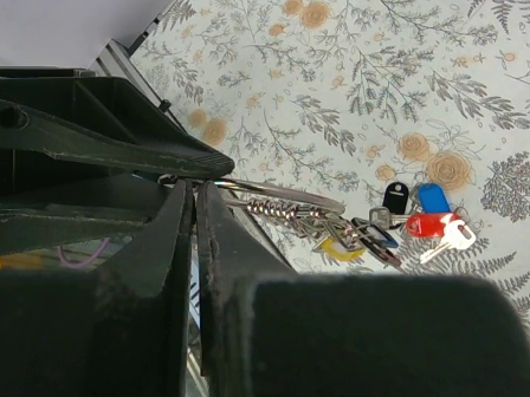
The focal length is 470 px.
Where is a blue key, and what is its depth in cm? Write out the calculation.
Pixel: (433, 197)
Opposite edges: (427, 183), (437, 212)
Size in the image = √((437 - 427)² + (212 - 183)²) = 31 px
Real size ≈ 2.9 cm
Distance from the camera = focal length · real size / size in the image = 470 · 2.9 / 31 = 44.0 cm
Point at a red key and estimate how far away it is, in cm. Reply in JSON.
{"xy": [422, 223], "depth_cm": 43.6}
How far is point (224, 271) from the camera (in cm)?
7.7
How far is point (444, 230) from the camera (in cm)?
42.5
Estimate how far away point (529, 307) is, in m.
0.37
